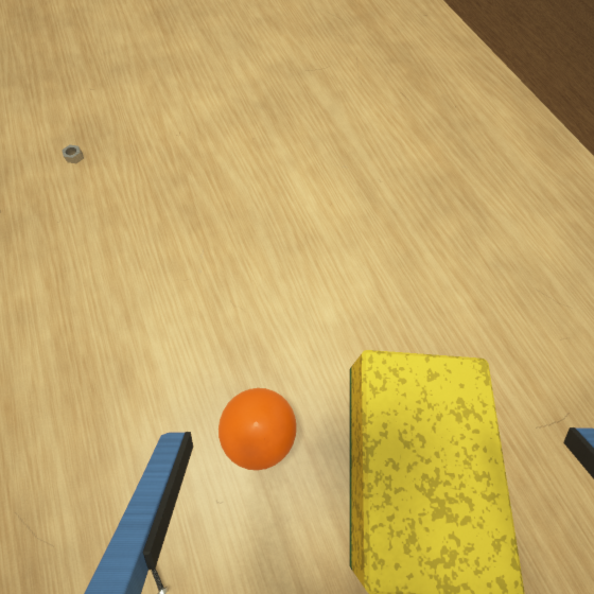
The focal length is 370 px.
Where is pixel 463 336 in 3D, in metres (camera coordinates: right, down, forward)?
(0.115, 0.028, 0.255)

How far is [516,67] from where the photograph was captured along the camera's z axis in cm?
184.3

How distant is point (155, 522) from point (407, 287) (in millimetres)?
225

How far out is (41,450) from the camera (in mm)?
213

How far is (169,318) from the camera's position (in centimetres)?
24.9

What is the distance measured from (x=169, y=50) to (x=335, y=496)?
415 millimetres

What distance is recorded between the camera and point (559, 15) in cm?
205.1

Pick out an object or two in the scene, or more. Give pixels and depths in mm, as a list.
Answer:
- sponge [427,477]: 181 mm
- bolt [159,582]: 188 mm
- nut [72,154]: 303 mm
- ball [257,429]: 183 mm

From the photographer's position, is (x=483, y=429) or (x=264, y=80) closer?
(x=483, y=429)

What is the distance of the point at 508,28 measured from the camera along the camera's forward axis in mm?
1976

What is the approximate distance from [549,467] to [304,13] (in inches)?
18.47

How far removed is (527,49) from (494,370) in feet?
7.810

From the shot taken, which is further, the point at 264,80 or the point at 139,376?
the point at 264,80

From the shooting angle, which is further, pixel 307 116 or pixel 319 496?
pixel 307 116

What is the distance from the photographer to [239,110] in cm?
33.3

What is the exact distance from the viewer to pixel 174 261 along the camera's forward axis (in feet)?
0.877

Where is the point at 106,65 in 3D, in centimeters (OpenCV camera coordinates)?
(-18.0, -22.0, 34.9)

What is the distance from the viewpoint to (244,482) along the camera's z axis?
212mm
